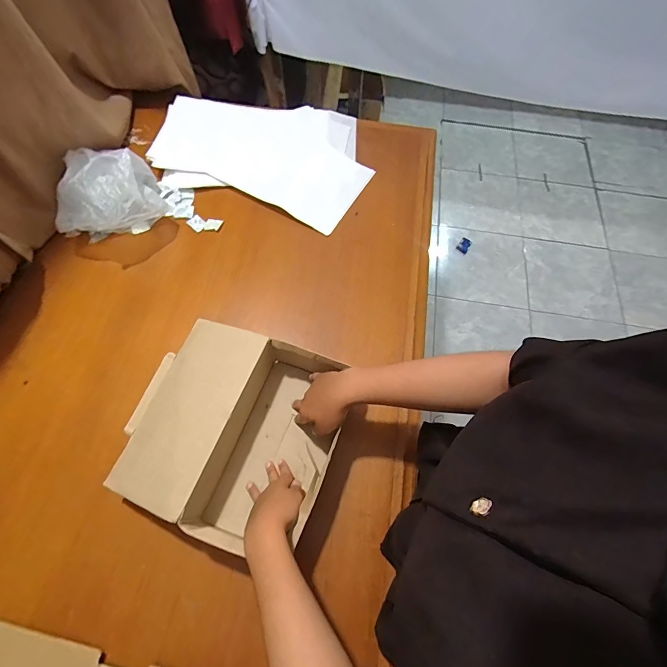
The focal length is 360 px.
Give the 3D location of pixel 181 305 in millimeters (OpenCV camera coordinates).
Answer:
(-281, -52, 673)

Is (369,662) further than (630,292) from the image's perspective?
No

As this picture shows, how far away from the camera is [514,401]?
27.4cm

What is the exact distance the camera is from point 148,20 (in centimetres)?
70.6

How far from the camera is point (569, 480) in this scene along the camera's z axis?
0.220 m

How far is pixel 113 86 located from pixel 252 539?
38.33 inches

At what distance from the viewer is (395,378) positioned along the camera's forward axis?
0.436 meters

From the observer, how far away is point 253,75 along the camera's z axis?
1.490m

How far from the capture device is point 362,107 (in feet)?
5.906

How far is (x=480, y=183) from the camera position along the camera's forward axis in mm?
1727

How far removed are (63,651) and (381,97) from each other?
2.066m

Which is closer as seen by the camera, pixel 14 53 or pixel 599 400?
pixel 599 400

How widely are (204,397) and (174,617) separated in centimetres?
28.6

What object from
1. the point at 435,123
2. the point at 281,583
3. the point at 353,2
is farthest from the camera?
the point at 435,123

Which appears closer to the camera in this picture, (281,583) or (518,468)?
(518,468)

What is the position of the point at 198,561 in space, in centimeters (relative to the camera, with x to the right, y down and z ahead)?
(-19.1, 32.2, 51.5)

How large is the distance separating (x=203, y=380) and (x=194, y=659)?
348 mm

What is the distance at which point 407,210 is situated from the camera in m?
0.781

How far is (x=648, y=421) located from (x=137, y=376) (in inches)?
25.99

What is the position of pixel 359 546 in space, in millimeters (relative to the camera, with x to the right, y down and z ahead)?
(36, 300, 514)

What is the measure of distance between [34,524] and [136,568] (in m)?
0.163

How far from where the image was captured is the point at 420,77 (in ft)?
3.493

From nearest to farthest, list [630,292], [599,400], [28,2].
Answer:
[599,400], [28,2], [630,292]
